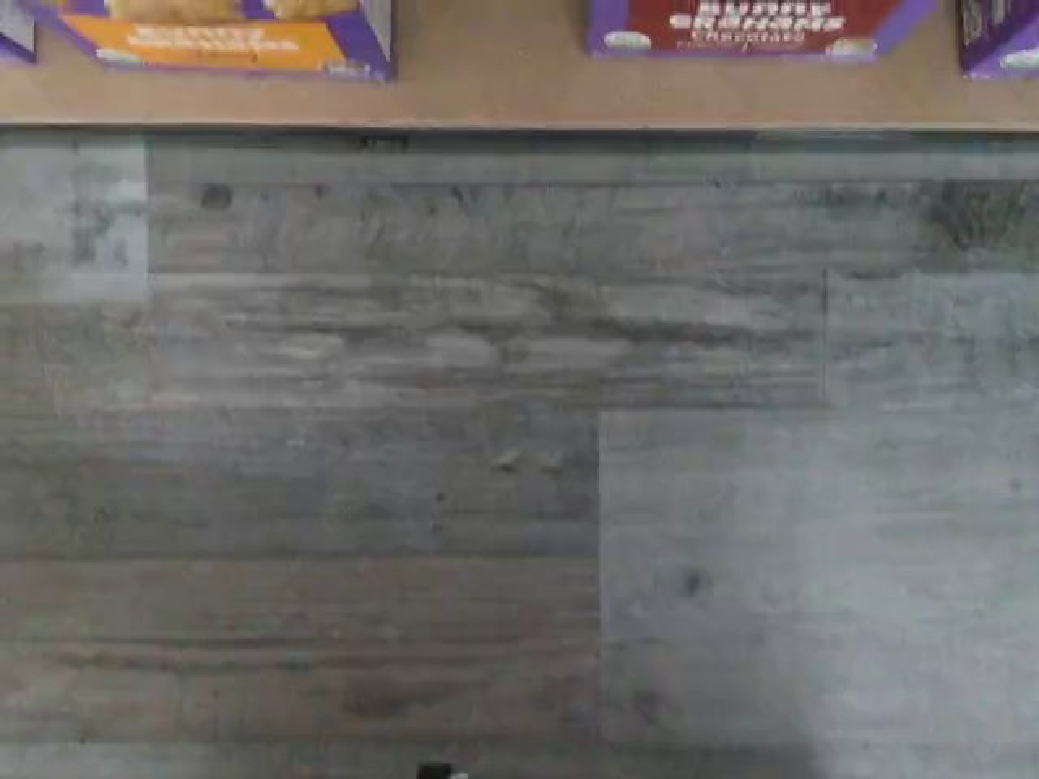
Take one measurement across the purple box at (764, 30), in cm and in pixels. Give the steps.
True size ≈ 13.8 cm
Endpoints: (590, 30), (913, 30)
Size in pixels = 913 - 590 = 323 px
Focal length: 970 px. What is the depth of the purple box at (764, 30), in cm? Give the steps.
Depth = focal length * true size / size in pixels = 970 * 13.8 / 323 = 41.4 cm
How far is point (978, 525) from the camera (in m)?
0.544
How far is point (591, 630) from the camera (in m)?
0.548
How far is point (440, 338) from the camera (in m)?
0.544
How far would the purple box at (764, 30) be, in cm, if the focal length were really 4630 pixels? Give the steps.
Depth = focal length * true size / size in pixels = 4630 * 13.8 / 323 = 197.8 cm
